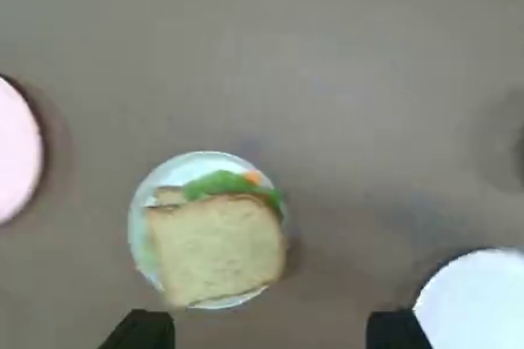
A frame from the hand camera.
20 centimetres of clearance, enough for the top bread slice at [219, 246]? Yes.
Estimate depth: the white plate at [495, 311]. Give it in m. 0.522 metres.
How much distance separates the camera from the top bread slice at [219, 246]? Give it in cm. 47.5 centimetres.
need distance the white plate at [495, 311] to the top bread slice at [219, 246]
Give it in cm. 32.4 centimetres.
